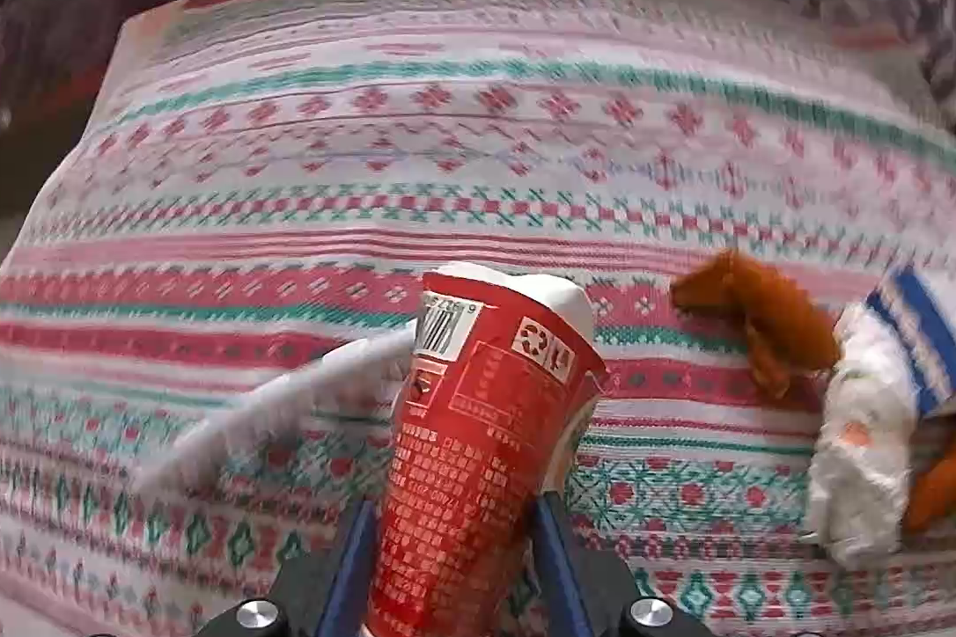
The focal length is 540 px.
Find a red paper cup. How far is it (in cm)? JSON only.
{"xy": [502, 382], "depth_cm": 11.6}
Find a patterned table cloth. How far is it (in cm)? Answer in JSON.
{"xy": [331, 128], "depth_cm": 22.4}
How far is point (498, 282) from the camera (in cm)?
12.4
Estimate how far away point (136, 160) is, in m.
0.241
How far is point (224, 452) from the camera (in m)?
0.173
